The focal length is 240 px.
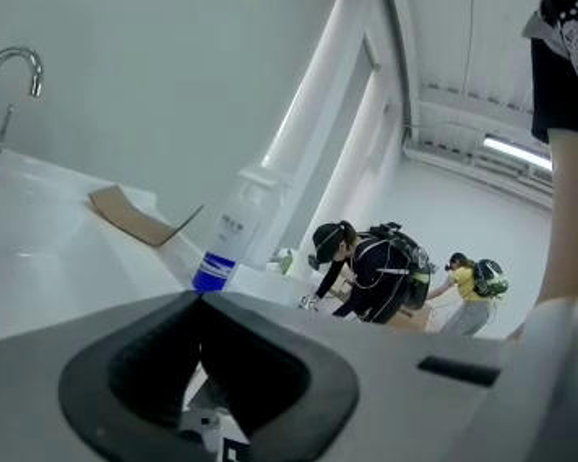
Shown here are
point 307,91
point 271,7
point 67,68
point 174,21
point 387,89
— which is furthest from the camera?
point 387,89

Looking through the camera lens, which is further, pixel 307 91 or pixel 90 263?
pixel 307 91

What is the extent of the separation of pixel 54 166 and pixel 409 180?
4164 mm

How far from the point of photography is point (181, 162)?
89.8 cm

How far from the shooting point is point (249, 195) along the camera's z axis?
378mm

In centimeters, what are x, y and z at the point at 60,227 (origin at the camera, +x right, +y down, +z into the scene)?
(-41.1, 1.7, 32.5)

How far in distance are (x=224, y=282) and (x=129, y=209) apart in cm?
32.6

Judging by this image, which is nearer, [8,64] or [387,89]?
[8,64]

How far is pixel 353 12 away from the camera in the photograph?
4.208ft

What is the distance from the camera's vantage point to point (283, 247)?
6.783 ft

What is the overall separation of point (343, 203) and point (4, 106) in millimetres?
2425

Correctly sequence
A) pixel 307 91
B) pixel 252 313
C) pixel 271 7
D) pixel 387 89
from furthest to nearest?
pixel 387 89 → pixel 307 91 → pixel 271 7 → pixel 252 313

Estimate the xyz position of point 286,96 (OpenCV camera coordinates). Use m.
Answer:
(0.025, -0.753, 1.281)

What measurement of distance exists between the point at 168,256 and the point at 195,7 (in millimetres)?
876

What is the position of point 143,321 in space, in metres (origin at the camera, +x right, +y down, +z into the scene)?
(-0.047, 0.034, 0.074)

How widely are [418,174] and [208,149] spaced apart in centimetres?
361.7

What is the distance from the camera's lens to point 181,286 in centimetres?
38.8

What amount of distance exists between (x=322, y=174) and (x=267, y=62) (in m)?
1.176

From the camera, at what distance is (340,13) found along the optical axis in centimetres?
130.2

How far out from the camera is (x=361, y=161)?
2346 millimetres

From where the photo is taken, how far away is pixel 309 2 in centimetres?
109.1

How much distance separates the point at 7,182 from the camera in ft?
0.845

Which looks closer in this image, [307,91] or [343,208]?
[307,91]
